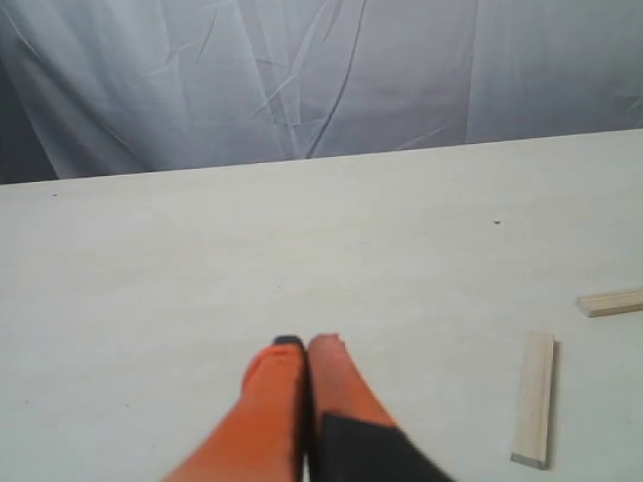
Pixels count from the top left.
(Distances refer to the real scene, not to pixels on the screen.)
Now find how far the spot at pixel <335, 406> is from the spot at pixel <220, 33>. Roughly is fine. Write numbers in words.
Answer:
Seven hundred twenty-two millimetres.
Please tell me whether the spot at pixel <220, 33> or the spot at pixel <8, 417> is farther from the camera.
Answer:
The spot at pixel <220, 33>.
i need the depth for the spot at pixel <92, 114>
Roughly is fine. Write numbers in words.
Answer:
Eight hundred six millimetres.
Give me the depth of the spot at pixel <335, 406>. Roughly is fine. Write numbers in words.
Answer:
Eighty-eight millimetres.
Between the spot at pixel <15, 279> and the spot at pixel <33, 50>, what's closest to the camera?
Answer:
The spot at pixel <15, 279>.
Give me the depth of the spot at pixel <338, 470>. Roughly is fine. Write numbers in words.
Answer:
Seventy-two millimetres.
